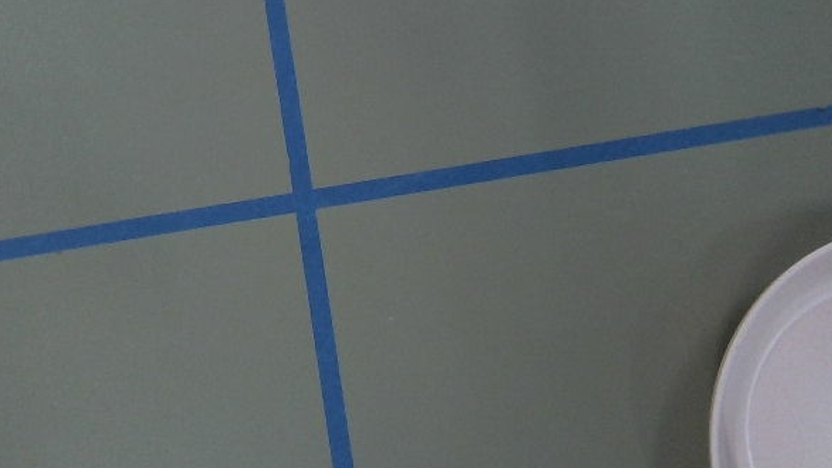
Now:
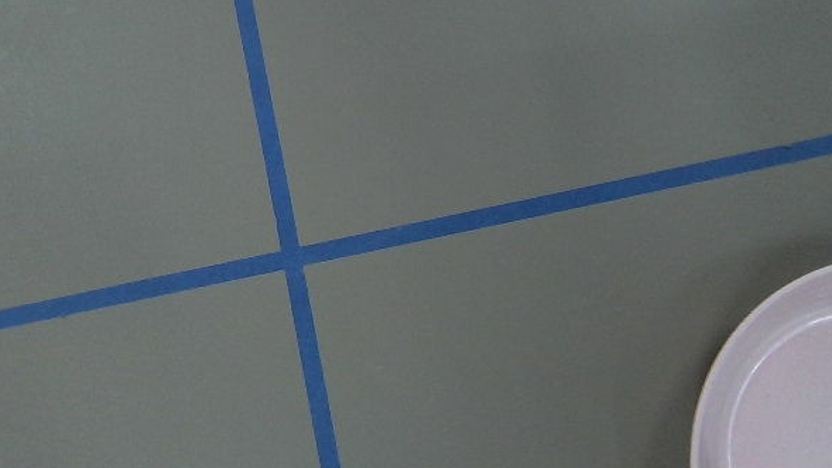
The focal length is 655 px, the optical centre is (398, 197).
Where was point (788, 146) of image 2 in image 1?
[822, 112]
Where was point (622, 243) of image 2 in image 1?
[648, 203]
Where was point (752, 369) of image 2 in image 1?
[773, 336]
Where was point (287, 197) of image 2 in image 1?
[302, 137]
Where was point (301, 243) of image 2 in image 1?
[314, 186]
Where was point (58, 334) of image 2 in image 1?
[52, 269]
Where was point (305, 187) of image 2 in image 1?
[322, 127]
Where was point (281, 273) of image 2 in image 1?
[293, 216]
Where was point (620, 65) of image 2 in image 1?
[656, 18]
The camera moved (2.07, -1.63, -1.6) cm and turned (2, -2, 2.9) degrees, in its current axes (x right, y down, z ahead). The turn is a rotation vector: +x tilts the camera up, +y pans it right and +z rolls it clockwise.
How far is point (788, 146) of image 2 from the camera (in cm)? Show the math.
Match in image 1: (822, 112)
Lens distortion: small
Without the rotation = (822, 112) rotated by (-2, 2, -2.9) degrees = (849, 111)
Shift in x = 849 − 788 = 61 px
Pixels from centre = 849 − 398 = 451 px
Depth = (focal length × move right − pixels from centre × move ahead) ÷ shift = (655 × 2.07 − 451 × (-1.6)) ÷ 61 = (1355.85 − (-721.6)) ÷ 61 = 2077.45 ÷ 61 = 34.1 cm
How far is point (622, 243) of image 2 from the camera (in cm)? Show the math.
Match in image 1: (648, 203)
Lens distortion: small
Without the rotation = (648, 203) rotated by (-2, 2, -2.9) degrees = (675, 213)
Shift in x = 675 − 622 = 53 px
Pixels from centre = 675 − 398 = 277 px
Depth = (focal length × move right − pixels from centre × move ahead) ÷ shift = (655 × 2.07 − 277 × (-1.6)) ÷ 53 = (1355.85 − (-443.2)) ÷ 53 = 1799.05 ÷ 53 = 33.9 cm
